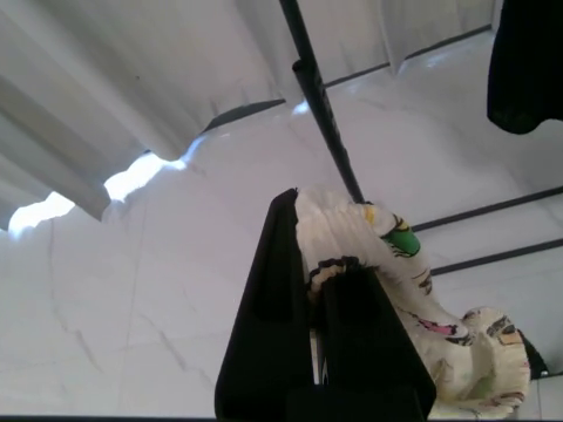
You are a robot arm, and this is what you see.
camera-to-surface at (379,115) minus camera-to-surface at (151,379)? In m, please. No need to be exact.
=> 0.2 m
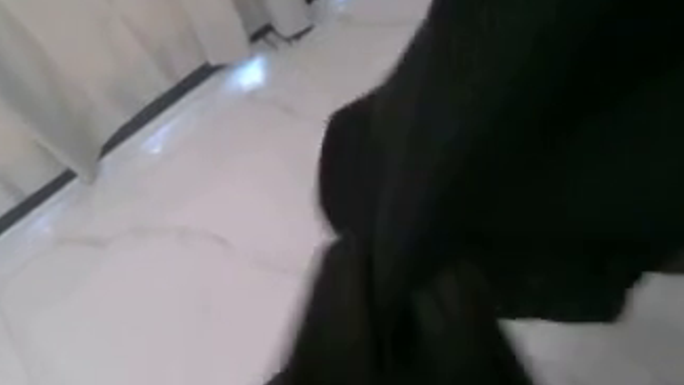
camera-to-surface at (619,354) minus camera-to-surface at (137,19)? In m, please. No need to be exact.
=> -0.4 m
